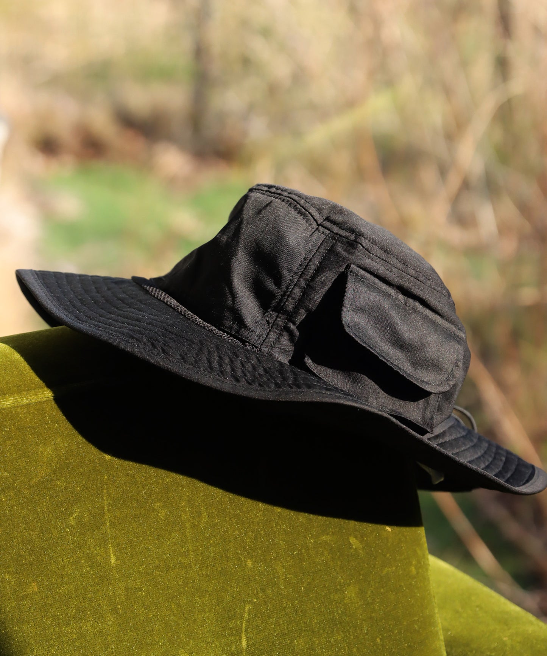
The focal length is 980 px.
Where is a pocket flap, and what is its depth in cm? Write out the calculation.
Pixel: (402, 333)
Edges: (346, 286), (457, 376)
Apparent span = √((457 − 346)² + (376 − 286)²) = 143 px
Physical span ≈ 8.6 cm
Distance = focal length × physical span ÷ apparent span = 980 × 8.6 ÷ 143 = 58.9 cm
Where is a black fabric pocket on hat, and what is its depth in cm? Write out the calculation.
Pixel: (386, 349)
Edges: (321, 302), (454, 397)
Apparent span = √((454 − 321)² + (397 − 302)²) = 163 px
Physical span ≈ 9.8 cm
Distance = focal length × physical span ÷ apparent span = 980 × 9.8 ÷ 163 = 58.9 cm
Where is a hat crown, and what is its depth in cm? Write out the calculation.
Pixel: (331, 300)
Edges: (212, 239), (465, 373)
Apparent span = √((465 − 212)² + (373 − 239)²) = 286 px
Physical span ≈ 17.3 cm
Distance = focal length × physical span ÷ apparent span = 980 × 17.3 ÷ 286 = 59.3 cm
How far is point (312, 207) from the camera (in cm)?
60.5
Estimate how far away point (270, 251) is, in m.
0.59
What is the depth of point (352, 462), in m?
0.63
